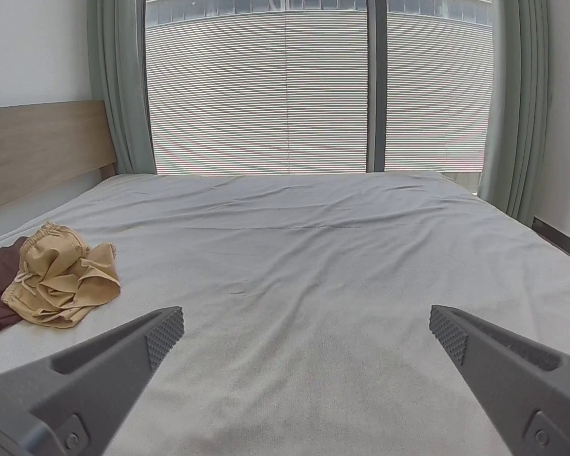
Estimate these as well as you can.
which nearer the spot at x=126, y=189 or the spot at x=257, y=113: spot at x=126, y=189
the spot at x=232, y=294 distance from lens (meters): 0.57
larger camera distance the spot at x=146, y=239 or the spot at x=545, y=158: spot at x=545, y=158
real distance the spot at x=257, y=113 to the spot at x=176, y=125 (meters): 0.52
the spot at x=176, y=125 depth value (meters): 1.51
